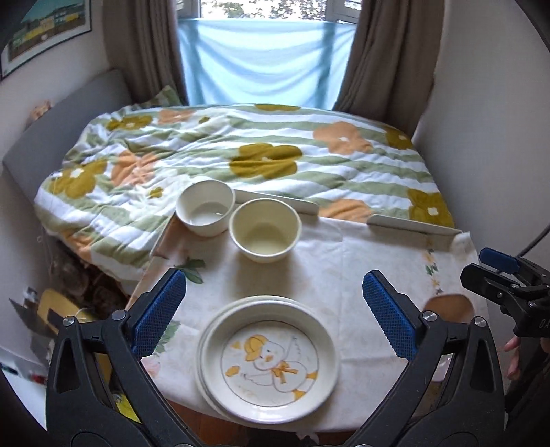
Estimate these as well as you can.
What's the z-distance of the spot at pixel <133, 117> from the camera? [centimeters]

97.8 cm

When you look at this picture and think about how far things are from the camera, which would you say is nearer, the bed at <241, 155> or the spot at pixel <318, 123>?

the bed at <241, 155>

Distance from camera to the spot at pixel <298, 130>: does it exceed 50 cm? (Y/N)

Y

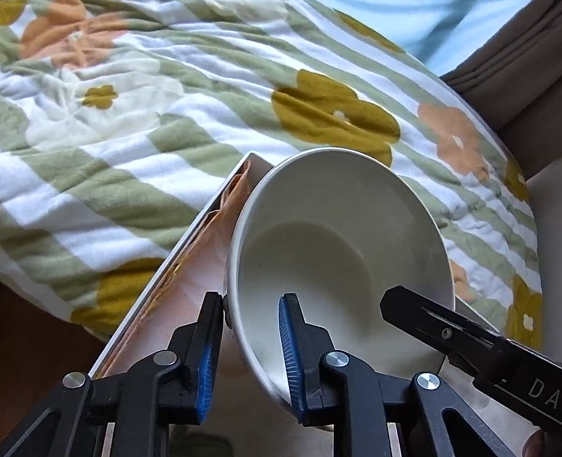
What's the z-distance of the green-striped flowered duvet at <104, 96> from the camera? [centimeters]

43.1 cm

When you look at this picture and think about how far things are from the camera, which would you say is nearer, the plain white bowl at <330, 239> or the spot at pixel <168, 388>?

the spot at pixel <168, 388>

Distance from camera to the spot at pixel <319, 141>: does it exceed 30 cm? (Y/N)

Y

